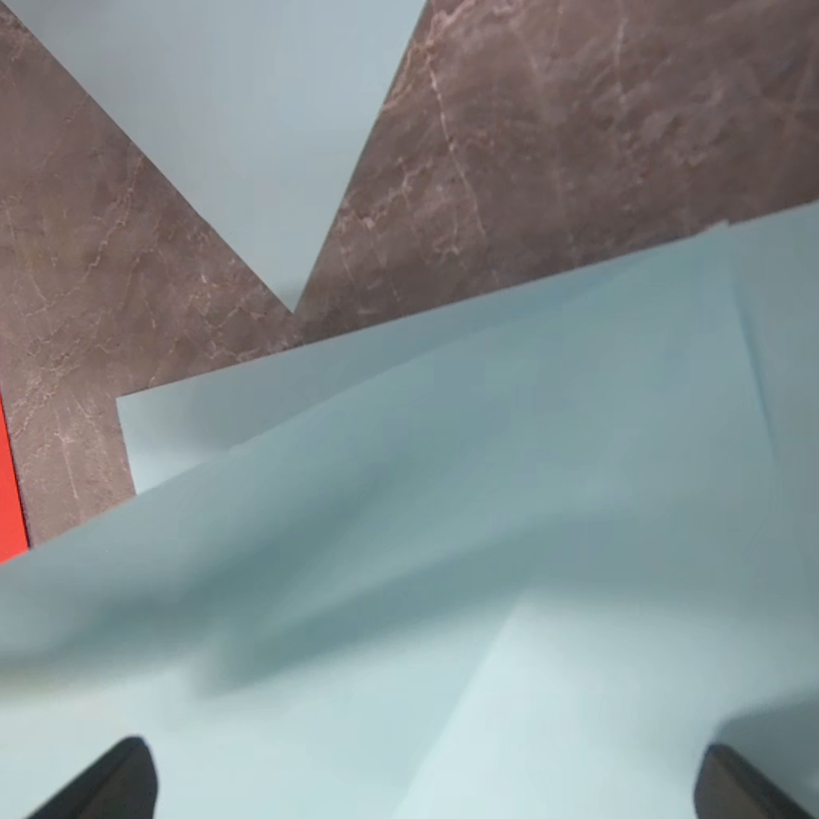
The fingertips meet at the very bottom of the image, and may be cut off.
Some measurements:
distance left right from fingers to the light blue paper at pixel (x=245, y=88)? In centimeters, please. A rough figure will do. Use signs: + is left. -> 4
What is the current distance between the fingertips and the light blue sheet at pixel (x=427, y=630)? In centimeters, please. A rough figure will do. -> 3
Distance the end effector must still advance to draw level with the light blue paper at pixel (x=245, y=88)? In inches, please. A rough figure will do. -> 3
